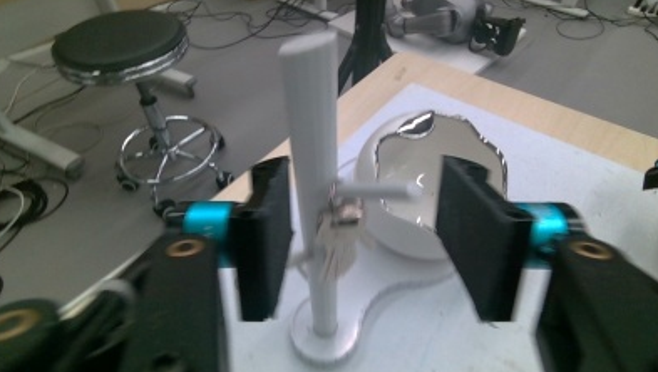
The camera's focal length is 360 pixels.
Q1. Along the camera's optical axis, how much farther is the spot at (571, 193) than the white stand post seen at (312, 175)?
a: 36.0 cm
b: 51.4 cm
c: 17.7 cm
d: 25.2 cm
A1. d

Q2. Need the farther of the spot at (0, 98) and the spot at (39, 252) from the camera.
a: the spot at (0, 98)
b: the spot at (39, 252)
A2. a

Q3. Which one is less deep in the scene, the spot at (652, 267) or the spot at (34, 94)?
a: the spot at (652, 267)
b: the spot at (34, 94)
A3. a

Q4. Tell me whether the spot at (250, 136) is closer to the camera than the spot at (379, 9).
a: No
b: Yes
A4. a

